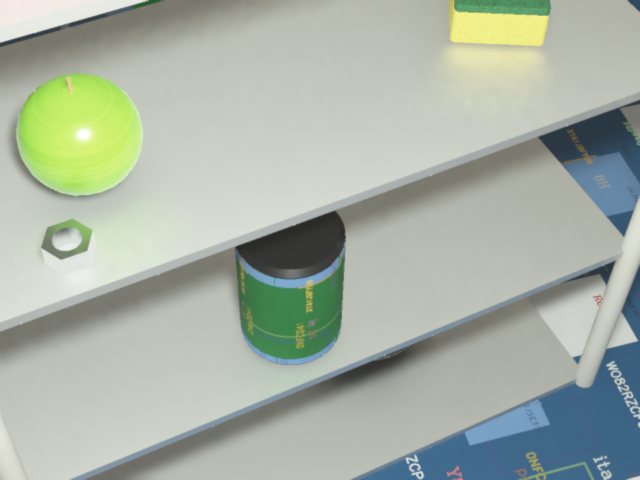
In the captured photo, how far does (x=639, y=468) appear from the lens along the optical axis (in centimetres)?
94.6

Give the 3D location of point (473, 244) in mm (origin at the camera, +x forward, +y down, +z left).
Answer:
(854, 4, -121)

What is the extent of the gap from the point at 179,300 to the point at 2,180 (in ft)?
0.687

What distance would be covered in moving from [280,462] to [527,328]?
0.891 ft

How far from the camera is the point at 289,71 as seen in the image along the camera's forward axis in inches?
27.74

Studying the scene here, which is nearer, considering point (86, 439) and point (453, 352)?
point (86, 439)

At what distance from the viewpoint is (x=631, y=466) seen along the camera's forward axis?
94.7cm

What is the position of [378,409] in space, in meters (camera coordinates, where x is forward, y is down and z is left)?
(0.971, 0.152, -0.052)

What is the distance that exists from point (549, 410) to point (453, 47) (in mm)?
402

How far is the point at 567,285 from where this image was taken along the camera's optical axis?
107.2 cm

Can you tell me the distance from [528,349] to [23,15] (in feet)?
2.221

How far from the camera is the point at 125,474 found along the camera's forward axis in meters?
0.927

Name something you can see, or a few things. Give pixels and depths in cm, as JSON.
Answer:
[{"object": "can", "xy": [293, 290], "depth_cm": 70.7}]

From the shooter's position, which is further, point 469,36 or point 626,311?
point 626,311

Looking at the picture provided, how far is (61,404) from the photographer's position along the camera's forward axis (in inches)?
29.80

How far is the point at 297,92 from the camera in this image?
0.692 m

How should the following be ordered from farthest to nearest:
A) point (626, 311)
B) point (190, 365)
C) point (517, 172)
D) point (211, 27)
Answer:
point (626, 311) → point (517, 172) → point (190, 365) → point (211, 27)

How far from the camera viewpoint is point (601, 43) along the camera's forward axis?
0.727 meters
